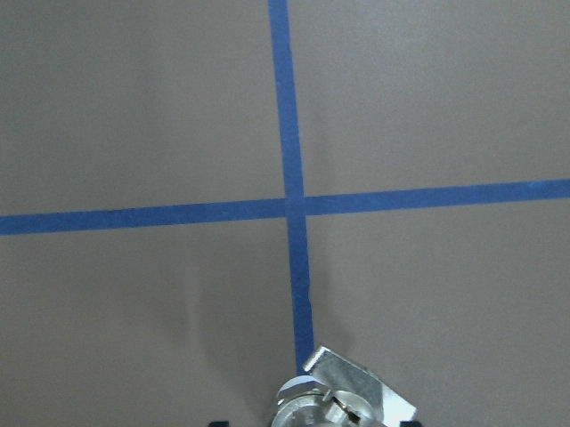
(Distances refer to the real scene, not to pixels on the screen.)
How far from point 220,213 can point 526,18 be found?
0.626 ft

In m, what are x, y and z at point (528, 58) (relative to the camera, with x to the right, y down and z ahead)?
(0.128, -0.082, 0.216)

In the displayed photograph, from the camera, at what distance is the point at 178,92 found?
0.216 metres

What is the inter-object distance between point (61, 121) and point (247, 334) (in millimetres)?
148

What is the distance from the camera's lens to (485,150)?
0.215 meters

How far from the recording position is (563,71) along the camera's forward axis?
0.707 ft

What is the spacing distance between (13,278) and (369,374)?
0.185 meters

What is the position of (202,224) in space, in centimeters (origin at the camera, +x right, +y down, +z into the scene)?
(-4.3, 0.5, 21.5)

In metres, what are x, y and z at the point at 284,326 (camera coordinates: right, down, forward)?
(0.000, 0.057, 0.213)

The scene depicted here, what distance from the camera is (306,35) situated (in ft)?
0.711

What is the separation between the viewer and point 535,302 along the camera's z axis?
213 mm

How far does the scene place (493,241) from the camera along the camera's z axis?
0.703ft

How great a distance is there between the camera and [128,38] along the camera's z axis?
0.217 metres

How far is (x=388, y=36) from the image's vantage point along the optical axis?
0.710 feet

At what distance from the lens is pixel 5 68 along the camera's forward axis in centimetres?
21.7

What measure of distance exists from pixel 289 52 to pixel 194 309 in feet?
0.469

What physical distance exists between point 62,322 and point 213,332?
78 millimetres

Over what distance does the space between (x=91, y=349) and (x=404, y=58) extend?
222 millimetres
